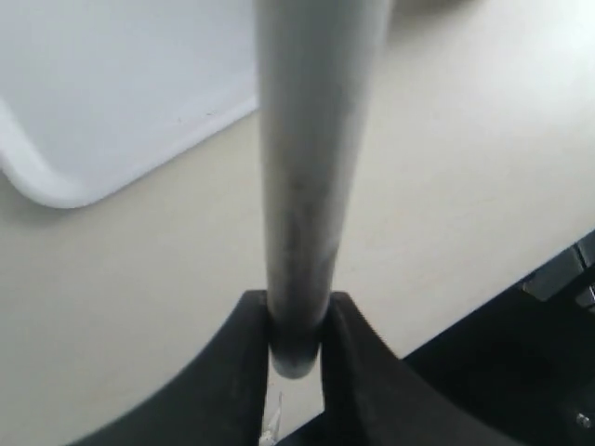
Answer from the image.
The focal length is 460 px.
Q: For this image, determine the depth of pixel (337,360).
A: About 9.2 cm
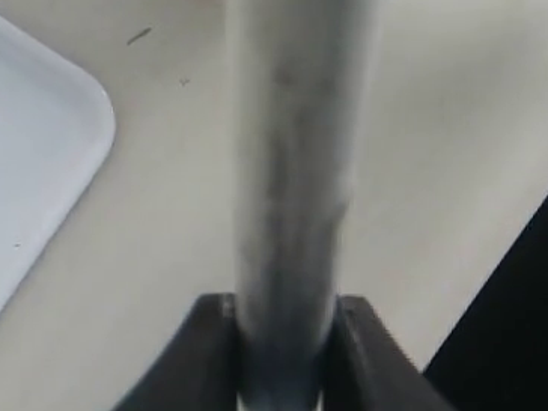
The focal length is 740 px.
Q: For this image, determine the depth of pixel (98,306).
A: About 36.3 cm
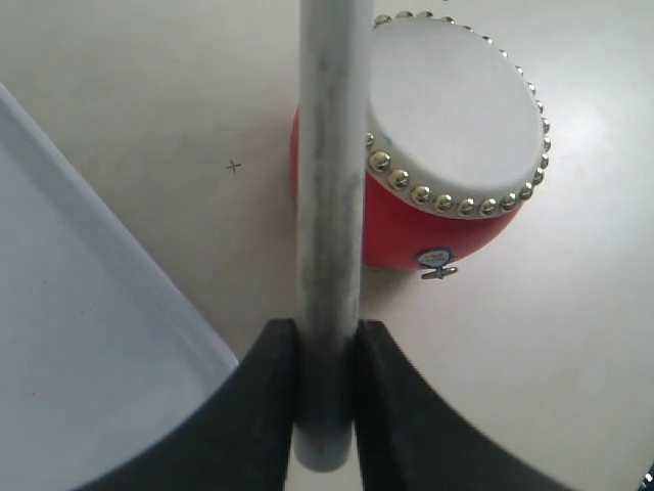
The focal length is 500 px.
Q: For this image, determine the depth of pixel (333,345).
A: About 10.5 cm
